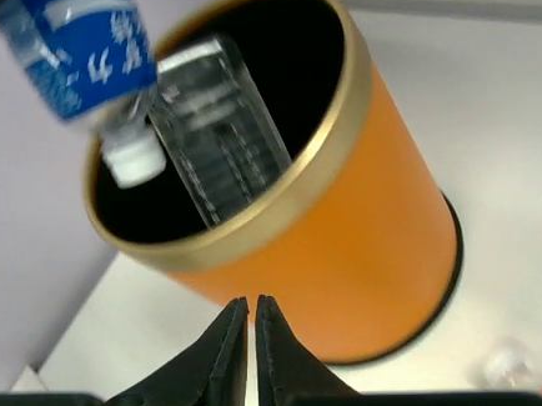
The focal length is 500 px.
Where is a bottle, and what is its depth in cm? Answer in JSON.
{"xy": [71, 28], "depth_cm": 22.8}
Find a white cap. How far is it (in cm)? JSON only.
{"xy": [133, 150], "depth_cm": 27.2}
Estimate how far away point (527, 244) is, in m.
0.442
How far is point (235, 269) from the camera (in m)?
0.295
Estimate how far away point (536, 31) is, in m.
0.536
